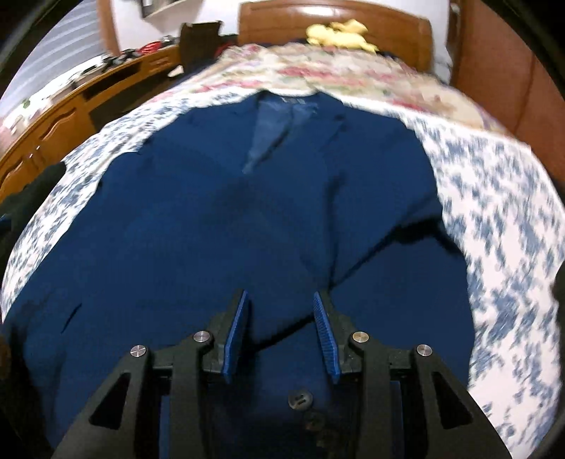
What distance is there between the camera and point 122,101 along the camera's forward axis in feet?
3.14

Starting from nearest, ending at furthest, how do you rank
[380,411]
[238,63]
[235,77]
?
[380,411] < [235,77] < [238,63]

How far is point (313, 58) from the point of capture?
0.97m

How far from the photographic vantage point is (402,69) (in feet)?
2.93

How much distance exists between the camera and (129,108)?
1.02 m

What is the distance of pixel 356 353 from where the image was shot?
7.1cm

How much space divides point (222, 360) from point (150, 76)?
6.007 feet

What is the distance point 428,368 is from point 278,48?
5.490ft

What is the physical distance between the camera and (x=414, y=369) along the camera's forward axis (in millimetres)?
58

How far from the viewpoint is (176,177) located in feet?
0.72

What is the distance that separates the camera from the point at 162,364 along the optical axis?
0.205ft

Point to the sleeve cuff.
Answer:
(300, 403)

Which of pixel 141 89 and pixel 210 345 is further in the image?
pixel 141 89

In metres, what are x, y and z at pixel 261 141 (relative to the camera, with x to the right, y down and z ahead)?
(-0.025, -0.117, 0.256)

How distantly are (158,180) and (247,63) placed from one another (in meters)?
1.06

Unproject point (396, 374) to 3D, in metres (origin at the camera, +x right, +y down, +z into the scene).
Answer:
(0.044, 0.053, 0.064)

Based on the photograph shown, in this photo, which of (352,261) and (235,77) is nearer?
(352,261)

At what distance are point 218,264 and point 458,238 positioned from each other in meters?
0.25
